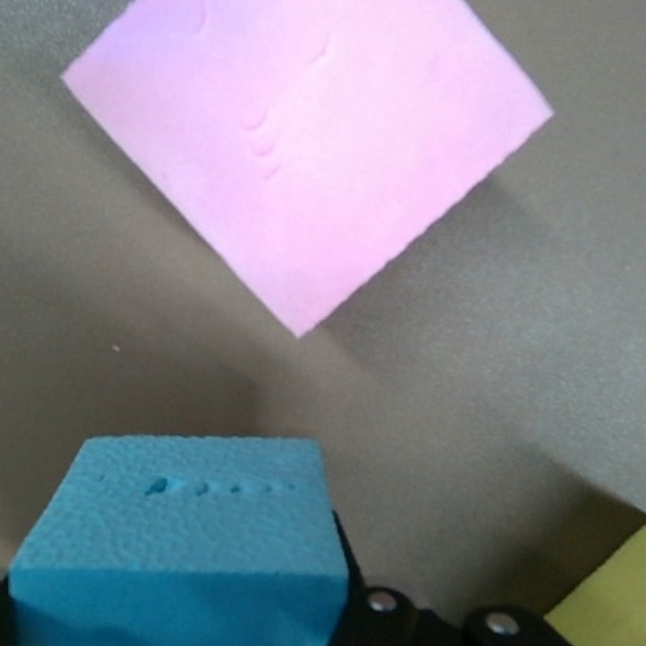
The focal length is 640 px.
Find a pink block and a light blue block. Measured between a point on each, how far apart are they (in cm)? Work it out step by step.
Pink block: at (300, 81), depth: about 11.0 cm
Light blue block: at (178, 575), depth: about 11.0 cm
Offset across the image: about 8.7 cm
Depth offset = 11.0 - 11.0 = 0.0 cm
Straight-line distance = sqrt(offset across the image^2 + depth offset^2) = sqrt(8.7^2 + 0.0^2) = 8.7 cm
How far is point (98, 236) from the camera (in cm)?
17.6
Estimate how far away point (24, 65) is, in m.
0.168
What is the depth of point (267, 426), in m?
0.186
